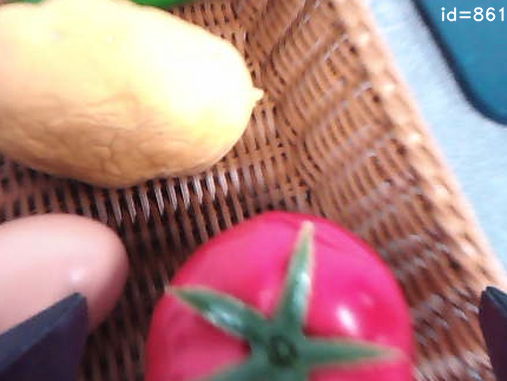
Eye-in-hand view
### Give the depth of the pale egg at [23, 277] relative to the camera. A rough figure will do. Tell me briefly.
17 centimeters, roughly.

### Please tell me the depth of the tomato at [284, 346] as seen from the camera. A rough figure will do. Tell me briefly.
I'd say 13 centimeters.

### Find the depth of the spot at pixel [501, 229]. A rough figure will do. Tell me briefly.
Depth: 24 centimeters.

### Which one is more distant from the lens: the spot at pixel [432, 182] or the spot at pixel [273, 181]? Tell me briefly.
That's the spot at pixel [273, 181].

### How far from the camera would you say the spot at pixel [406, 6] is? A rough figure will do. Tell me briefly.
28 centimeters or so.

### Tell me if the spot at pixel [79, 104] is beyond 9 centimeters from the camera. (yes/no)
yes

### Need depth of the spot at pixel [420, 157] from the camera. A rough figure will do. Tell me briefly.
It's about 18 centimeters away.

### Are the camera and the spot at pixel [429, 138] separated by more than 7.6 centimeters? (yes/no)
yes

